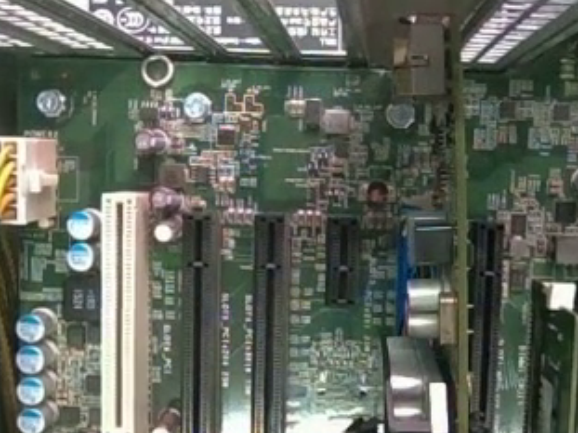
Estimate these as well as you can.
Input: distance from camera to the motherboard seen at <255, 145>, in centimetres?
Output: 21.4 centimetres or so.
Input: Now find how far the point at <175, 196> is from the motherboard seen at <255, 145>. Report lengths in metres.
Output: Somewhere around 0.027 metres.
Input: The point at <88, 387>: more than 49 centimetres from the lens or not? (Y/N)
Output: N.
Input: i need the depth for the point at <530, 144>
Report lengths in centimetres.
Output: It's 20.6 centimetres away.
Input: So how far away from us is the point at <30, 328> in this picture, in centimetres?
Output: It's roughly 21.8 centimetres from the lens.
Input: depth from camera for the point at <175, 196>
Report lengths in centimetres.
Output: Looks like 21.1 centimetres.
